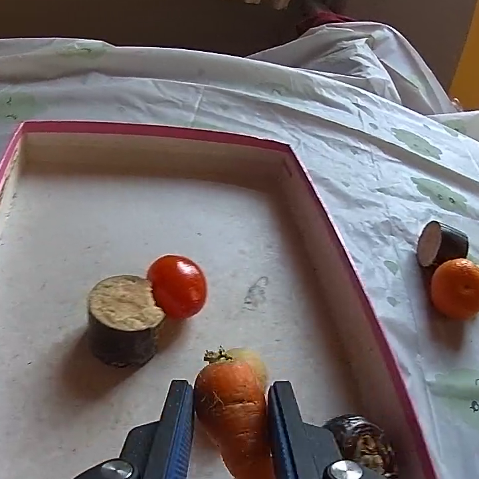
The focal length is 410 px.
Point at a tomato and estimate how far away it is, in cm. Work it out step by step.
Position in the image: (177, 280)
Opposite edges: (168, 255), (189, 316)
Size in the image = sqrt((189 - 168)^2 + (316 - 255)^2) = 65 px
Actual size ≈ 2.9 cm
Distance = focal length * actual size / size in the image = 410 * 2.9 / 65 = 18.3 cm
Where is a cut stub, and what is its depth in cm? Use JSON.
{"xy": [125, 319], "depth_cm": 16.1}
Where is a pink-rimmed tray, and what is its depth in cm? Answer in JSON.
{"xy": [81, 202], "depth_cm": 23.0}
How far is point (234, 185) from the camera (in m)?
0.276
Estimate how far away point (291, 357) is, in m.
0.198
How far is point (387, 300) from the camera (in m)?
0.242
